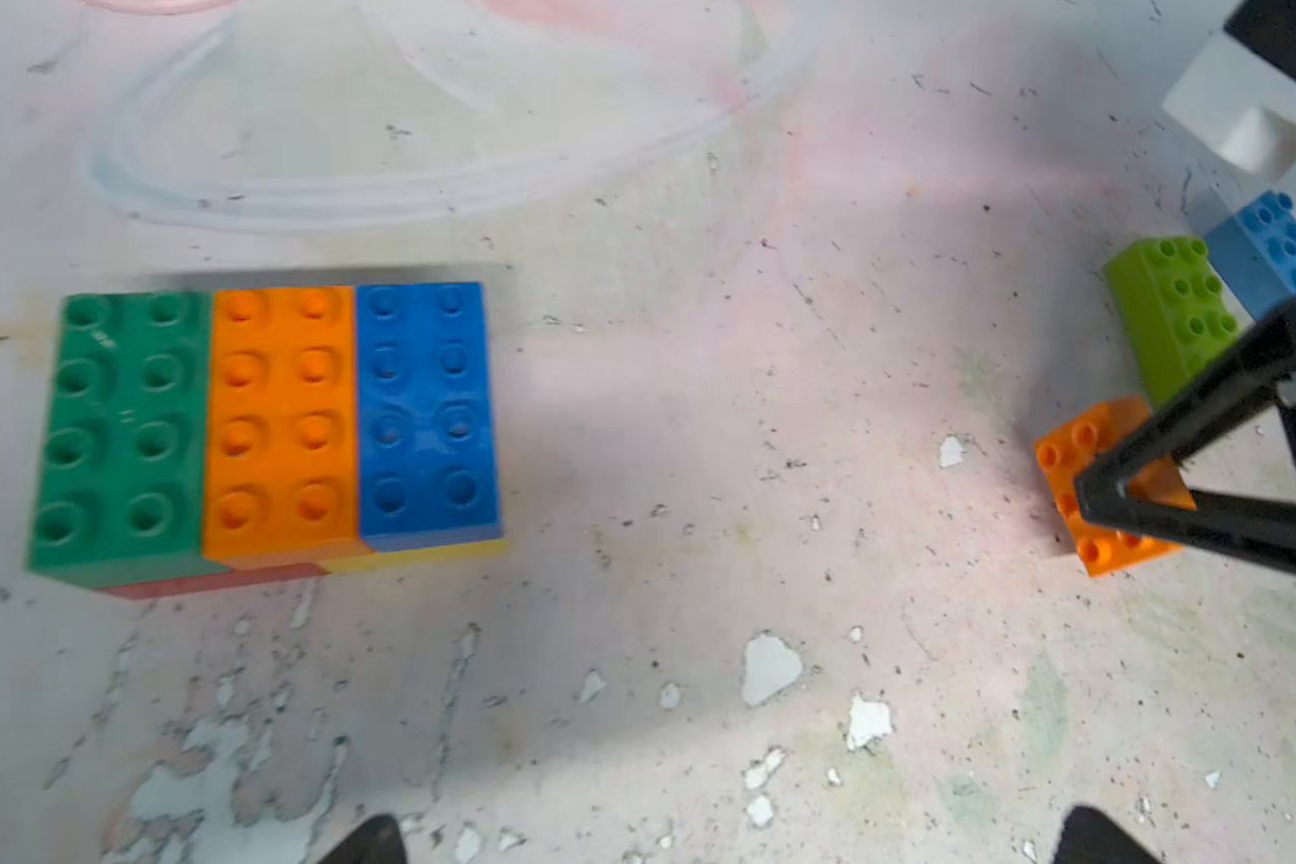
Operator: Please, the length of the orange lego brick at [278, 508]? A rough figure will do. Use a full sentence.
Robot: Based on the photo, the length of the orange lego brick at [278, 508] is estimated at 0.06 metres.
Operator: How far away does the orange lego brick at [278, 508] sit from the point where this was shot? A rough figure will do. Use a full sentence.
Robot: Relative to the camera, the orange lego brick at [278, 508] sits at a depth of 0.16 metres.
